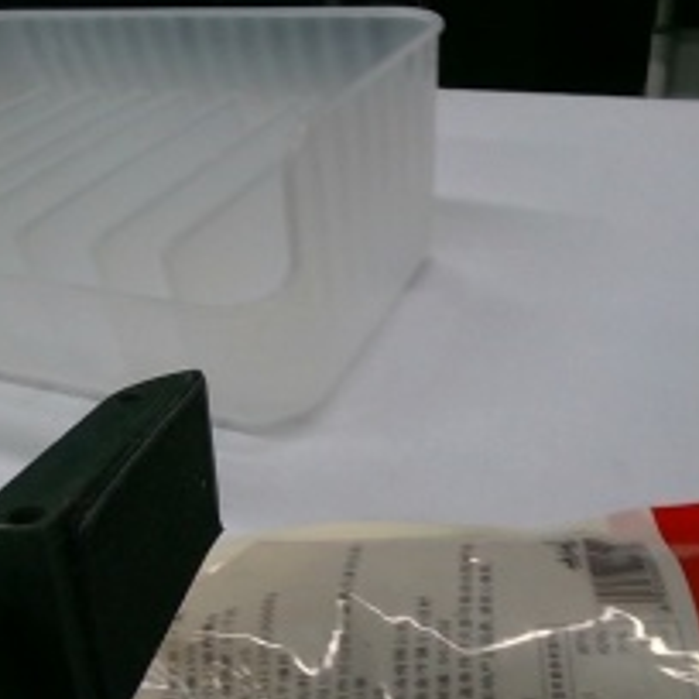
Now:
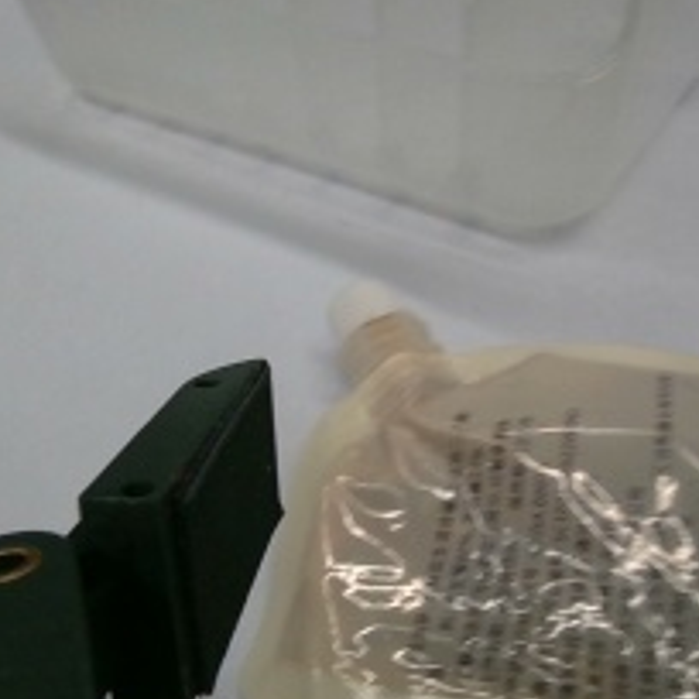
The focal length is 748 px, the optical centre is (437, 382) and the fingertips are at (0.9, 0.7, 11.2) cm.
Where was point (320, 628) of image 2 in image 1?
out of view
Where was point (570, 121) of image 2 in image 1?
[270, 335]
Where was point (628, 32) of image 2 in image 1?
[297, 263]
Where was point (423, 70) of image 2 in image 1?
[143, 308]
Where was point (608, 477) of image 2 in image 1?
[301, 651]
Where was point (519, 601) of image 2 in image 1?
out of view
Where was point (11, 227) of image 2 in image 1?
out of view
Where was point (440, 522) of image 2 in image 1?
out of view
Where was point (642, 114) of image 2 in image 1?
[353, 310]
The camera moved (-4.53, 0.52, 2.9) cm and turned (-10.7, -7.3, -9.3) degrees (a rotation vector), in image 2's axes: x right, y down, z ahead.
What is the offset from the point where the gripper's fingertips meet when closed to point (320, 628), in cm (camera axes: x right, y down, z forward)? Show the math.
In image 1: out of view, so can't triangulate
Estimated depth: about 13.7 cm
Right of the camera = (x - centre x) * depth / focal length = (320 - 437) * 13.7 / 748 = -2.1 cm
Down from the camera = (y - centre y) * depth / focal length = (628 - 382) * 13.7 / 748 = 4.5 cm
From the fingertips = (right, down, depth) - fingertips = (-2.1, 4.5, 13.7) - (0.9, 0.7, 11.2) = (-3.0, 3.8, 2.5) cm
Between the fingers? no
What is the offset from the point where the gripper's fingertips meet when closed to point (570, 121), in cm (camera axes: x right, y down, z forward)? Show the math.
In image 1: (270, 335)
Lens distortion: small
Corrected for the turn = (270, 335) rotated by (10.7, 7.3, 9.3) degrees = (385, 175)
Disparity in x = 385 - 570 = -185 px
Pixels from centre = 385 - 437 = -52 px
Depth = (focal length * move right - pixels from centre * move ahead) / disparity = (748 * (-4.53) - (-52) * 2.9) / (-185) = (-3388.44 - (-150.8)) / (-185) = -3237.64 / (-185) = 17.5 cm
Right of the camera = (x - centre x) * depth / focal length = (570 - 437) * 17.5 / 748 = 3.1 cm
Down from the camera = (y - centre y) * depth / focal length = (121 - 382) * 17.5 / 748 = -6.1 cm
From the fingertips = (right, down, depth) - fingertips = (3.1, -6.1, 17.5) - (0.9, 0.7, 11.2) = (2.2, -6.8, 6.3) cm
Between the fingers? no
